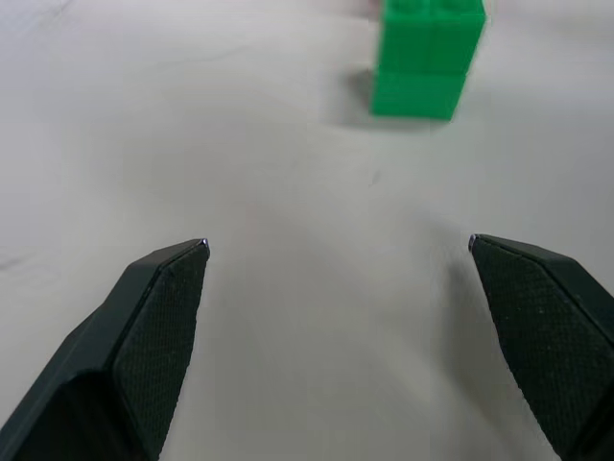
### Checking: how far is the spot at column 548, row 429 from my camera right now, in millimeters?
The spot at column 548, row 429 sits about 70 millimeters away.

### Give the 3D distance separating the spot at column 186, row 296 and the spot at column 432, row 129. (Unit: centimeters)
About 11.0 centimeters apart.

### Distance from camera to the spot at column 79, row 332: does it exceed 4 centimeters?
Yes

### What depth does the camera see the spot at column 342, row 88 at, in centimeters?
Maybe 16.3 centimeters.

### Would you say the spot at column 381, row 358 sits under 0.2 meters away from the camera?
Yes

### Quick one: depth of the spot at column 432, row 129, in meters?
Roughly 0.145 meters from the viewpoint.

